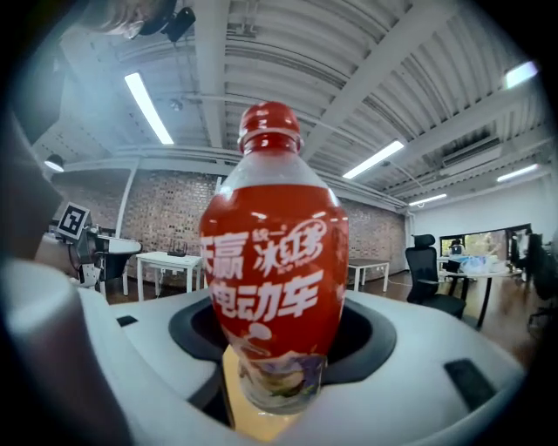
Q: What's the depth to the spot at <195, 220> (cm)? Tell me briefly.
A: Relative to the camera, the spot at <195, 220> sits at a depth of 210.9 cm.
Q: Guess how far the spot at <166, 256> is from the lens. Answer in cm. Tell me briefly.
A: Seen from the camera, the spot at <166, 256> lies at a depth of 144.7 cm.
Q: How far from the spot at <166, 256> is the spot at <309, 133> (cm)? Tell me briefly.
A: The distance of the spot at <309, 133> from the spot at <166, 256> is about 282.9 cm.
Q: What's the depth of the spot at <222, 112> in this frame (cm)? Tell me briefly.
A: From the lens, the spot at <222, 112> is about 142.6 cm away.
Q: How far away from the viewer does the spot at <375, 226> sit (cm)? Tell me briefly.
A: Along the camera's viewing axis, the spot at <375, 226> is 326.1 cm out.
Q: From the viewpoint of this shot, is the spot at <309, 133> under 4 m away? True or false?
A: True
